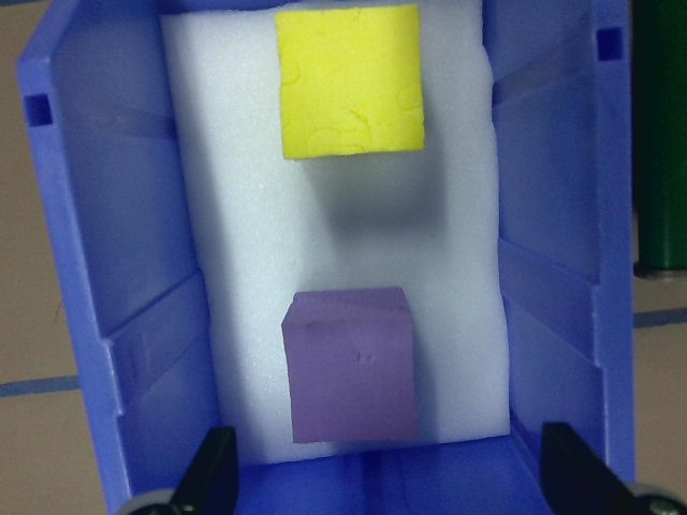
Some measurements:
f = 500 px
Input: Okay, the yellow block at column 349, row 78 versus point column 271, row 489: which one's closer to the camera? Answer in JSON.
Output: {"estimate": "yellow block at column 349, row 78"}
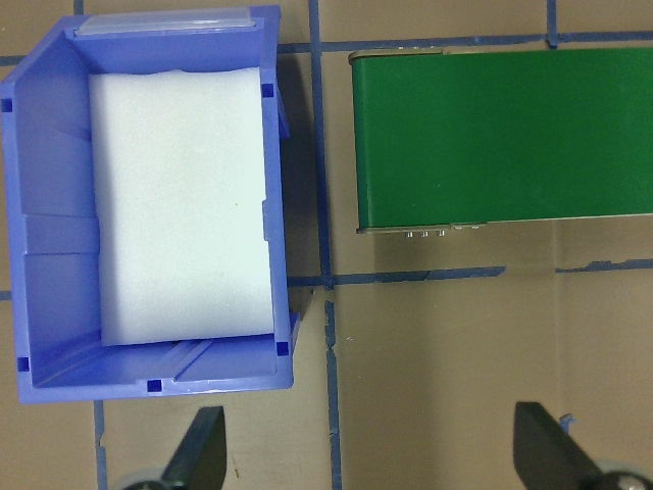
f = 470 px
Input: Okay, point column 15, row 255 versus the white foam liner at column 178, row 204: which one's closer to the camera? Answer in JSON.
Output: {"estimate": "point column 15, row 255"}
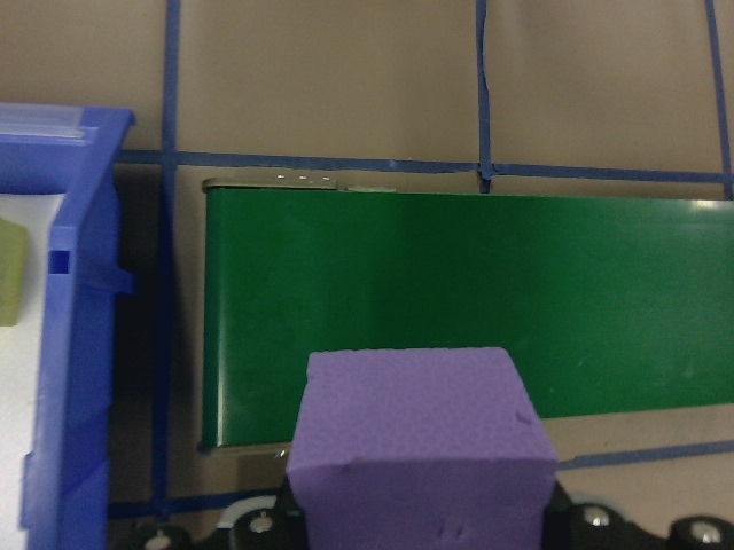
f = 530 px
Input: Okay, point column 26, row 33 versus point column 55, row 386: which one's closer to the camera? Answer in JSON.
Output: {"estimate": "point column 55, row 386"}
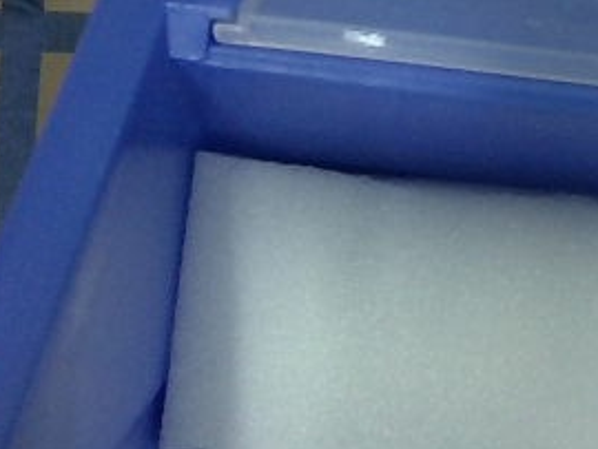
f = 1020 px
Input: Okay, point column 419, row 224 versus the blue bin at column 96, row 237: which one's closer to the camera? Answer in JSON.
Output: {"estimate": "blue bin at column 96, row 237"}
